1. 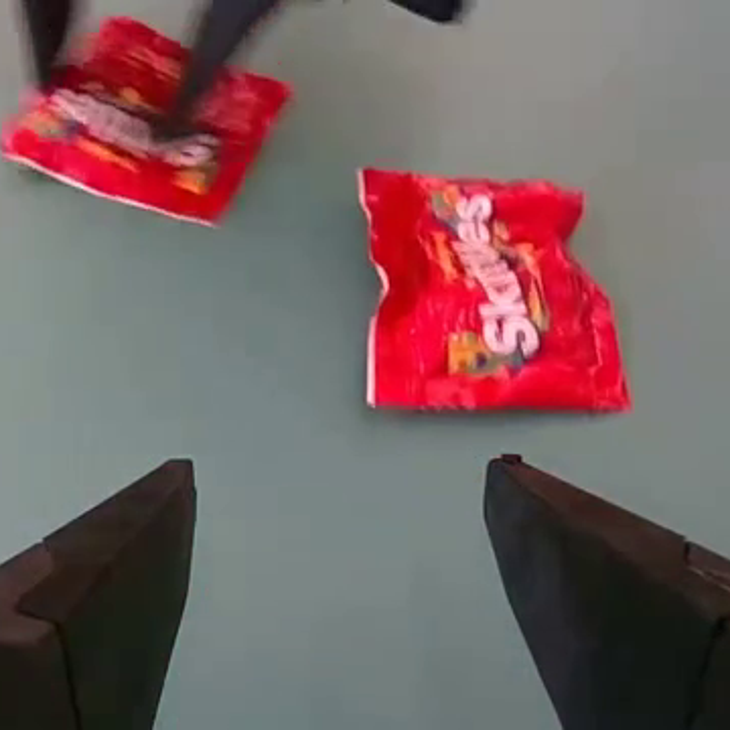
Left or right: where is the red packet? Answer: left
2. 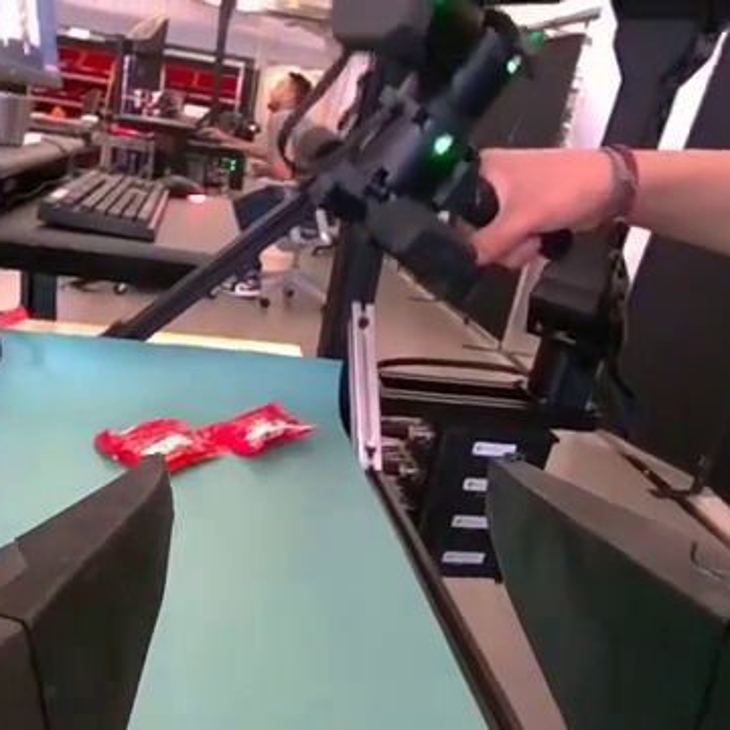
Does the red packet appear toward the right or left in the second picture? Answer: left
